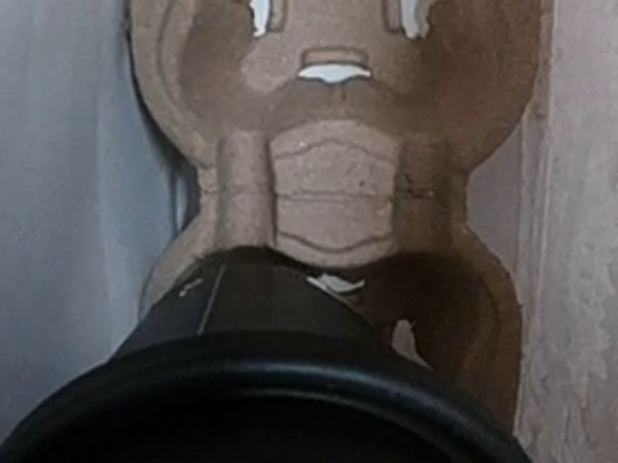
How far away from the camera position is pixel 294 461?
0.245 ft

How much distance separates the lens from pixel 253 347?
0.086 meters

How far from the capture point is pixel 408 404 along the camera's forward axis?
85 millimetres

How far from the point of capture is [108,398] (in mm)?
82
